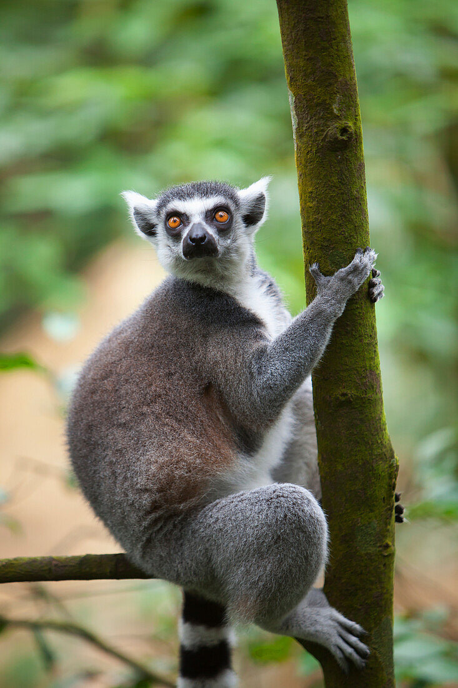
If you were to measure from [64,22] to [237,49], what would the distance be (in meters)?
3.25

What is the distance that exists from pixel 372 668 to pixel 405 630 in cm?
55

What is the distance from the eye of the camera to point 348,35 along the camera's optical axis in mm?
2137

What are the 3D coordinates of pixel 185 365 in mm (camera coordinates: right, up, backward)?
(-201, -100, -2977)

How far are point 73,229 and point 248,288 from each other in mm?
5276

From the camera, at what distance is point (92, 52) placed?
7.81 metres

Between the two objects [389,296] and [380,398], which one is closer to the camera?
[380,398]

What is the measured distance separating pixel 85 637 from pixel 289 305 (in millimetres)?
2192

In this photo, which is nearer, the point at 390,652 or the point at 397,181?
the point at 390,652

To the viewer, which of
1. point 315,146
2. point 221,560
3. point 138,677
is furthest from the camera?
point 138,677

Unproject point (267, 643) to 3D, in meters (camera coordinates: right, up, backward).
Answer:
(0.22, -1.69, -3.61)

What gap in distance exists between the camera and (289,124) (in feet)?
20.6

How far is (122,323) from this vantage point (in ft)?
11.0

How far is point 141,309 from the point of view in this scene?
3316mm

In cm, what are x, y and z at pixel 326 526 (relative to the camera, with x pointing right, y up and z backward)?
(39, -73, -258)

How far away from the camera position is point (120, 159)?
6082 millimetres

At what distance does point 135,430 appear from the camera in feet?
9.31

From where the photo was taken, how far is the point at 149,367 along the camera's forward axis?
2.96 meters

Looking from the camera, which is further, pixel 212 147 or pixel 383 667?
pixel 212 147

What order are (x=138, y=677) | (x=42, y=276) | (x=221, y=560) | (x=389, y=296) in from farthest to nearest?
(x=42, y=276)
(x=389, y=296)
(x=138, y=677)
(x=221, y=560)

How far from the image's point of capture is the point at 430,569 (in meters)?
6.49

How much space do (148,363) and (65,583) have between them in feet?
19.1

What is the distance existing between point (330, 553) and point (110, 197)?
4057mm
